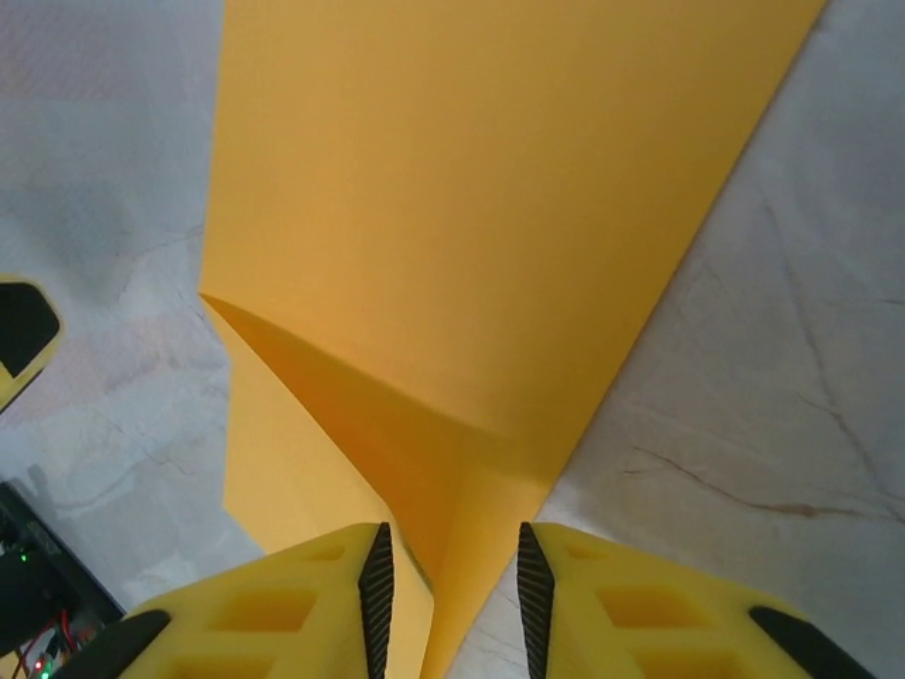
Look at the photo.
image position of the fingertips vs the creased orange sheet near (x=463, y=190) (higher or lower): lower
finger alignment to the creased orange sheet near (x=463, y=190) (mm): right 1 / up 54
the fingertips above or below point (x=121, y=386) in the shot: below
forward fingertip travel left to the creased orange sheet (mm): 28
